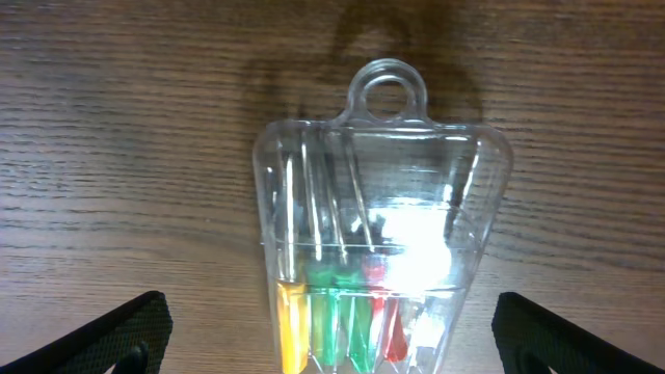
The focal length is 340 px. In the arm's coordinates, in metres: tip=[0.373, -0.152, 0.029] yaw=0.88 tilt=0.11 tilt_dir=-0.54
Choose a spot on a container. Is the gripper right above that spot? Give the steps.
Container: at (379, 187)
Where the gripper would land: (328, 243)
Gap right in the picture ≈ 0.017 m
Gap up in the picture ≈ 0.020 m
Picture right, in the arm's axes = (cos(yaw), sin(yaw)) = (cos(0.88), sin(0.88)) = (0.637, 0.771)
Picture up, in the arm's axes = (-sin(yaw), cos(yaw)) = (-0.771, 0.637)
Move = gap right × picture right + gap up × picture up = 0.017 × (0.637, 0.771) + 0.020 × (-0.771, 0.637) = (-0.005, 0.026) m
New position = tip + move = (0.373, -0.152) + (-0.005, 0.026) = (0.368, -0.126) m
Length of the move = √((-0.005)² + 0.026²) = 0.026 m
Lined up (within 0.02 m)? 0.026 ≥ 0.02, so no
